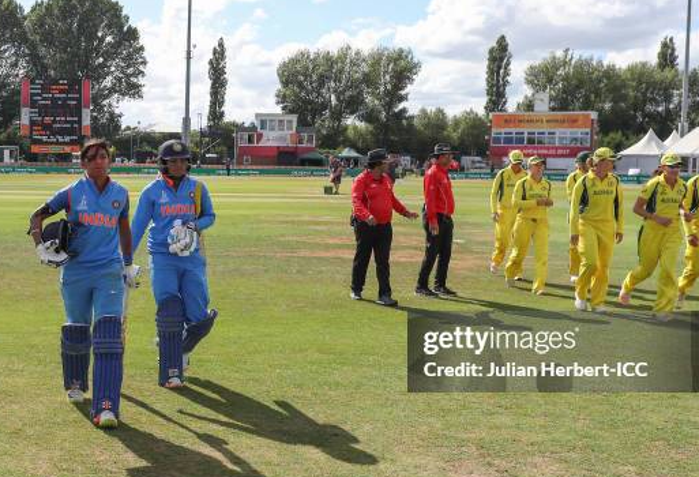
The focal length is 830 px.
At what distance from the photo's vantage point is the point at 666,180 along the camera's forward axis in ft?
30.9

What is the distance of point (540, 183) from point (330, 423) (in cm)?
727

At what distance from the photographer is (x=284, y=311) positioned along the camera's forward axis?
380 inches

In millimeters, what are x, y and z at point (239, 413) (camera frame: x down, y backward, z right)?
(1202, -5667, -758)

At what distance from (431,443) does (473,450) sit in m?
0.26

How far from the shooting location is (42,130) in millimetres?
70825

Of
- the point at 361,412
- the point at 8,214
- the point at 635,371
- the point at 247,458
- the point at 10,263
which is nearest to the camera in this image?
the point at 247,458

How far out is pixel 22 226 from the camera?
20.1m

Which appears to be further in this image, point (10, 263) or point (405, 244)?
point (405, 244)

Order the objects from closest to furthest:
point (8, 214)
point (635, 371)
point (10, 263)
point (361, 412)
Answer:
1. point (361, 412)
2. point (635, 371)
3. point (10, 263)
4. point (8, 214)

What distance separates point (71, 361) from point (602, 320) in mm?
5890

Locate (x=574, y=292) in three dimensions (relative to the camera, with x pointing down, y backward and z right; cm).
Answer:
(75, -1165, 314)

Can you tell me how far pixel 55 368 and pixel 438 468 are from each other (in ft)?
11.7

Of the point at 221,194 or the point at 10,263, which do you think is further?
the point at 221,194

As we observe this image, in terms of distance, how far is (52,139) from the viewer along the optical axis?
71.0 metres

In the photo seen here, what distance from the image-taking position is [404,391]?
6240 mm

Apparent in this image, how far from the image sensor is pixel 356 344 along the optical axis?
7908mm

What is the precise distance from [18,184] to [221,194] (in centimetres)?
1598

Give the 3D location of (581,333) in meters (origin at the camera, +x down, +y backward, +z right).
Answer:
(0.97, -8.50, 2.36)

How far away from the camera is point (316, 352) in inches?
296

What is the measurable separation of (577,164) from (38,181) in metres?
45.6

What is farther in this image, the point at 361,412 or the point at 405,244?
the point at 405,244

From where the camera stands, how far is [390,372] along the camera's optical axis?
682 cm
